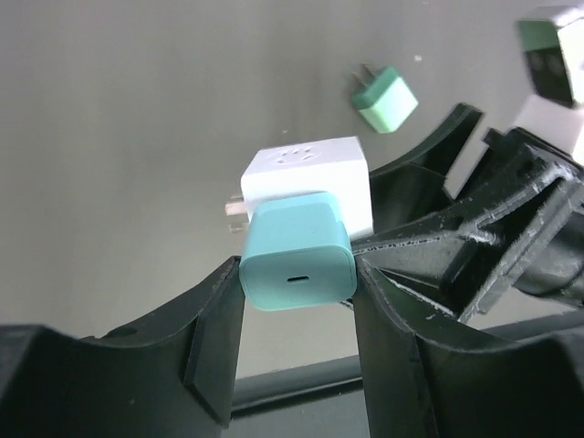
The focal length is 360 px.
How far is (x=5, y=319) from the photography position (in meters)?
0.260

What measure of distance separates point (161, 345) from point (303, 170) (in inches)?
4.37

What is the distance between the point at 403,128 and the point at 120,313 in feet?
1.006

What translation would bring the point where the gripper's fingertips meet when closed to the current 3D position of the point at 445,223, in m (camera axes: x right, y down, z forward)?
(0.062, -0.018, 0.001)

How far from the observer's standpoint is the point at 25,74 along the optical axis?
24.3 cm

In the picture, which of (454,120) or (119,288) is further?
(119,288)

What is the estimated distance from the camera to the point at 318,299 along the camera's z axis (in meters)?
0.133

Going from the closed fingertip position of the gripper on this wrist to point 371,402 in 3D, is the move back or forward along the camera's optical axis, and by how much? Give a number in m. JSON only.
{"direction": "back", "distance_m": 0.043}

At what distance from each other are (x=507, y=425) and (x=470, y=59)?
409 millimetres

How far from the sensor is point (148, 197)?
28.1cm

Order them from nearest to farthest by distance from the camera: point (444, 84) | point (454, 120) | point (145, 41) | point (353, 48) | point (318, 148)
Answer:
1. point (318, 148)
2. point (454, 120)
3. point (145, 41)
4. point (353, 48)
5. point (444, 84)

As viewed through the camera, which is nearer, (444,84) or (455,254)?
(455,254)

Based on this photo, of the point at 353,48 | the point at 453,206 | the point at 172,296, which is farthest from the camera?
the point at 353,48

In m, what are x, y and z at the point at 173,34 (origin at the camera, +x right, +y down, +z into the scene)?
(-0.094, -0.142, 0.271)

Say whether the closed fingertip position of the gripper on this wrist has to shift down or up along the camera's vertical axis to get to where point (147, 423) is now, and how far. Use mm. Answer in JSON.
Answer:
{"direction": "down", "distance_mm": 16}

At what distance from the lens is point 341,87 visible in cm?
32.4

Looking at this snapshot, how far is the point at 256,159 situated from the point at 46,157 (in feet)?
0.567

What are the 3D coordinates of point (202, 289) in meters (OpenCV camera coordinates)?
(-0.028, 0.021, 0.106)

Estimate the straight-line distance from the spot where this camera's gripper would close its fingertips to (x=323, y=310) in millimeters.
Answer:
216

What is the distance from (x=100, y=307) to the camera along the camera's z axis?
0.923 ft

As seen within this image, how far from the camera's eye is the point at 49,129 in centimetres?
25.2

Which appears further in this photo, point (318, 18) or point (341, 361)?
point (341, 361)

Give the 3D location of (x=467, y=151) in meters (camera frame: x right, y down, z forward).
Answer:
(0.165, -0.065, 0.342)

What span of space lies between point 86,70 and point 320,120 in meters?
0.187

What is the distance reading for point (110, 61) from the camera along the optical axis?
25.9cm

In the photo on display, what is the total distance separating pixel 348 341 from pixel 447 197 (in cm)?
20.8

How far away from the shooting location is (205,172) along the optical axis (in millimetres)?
294
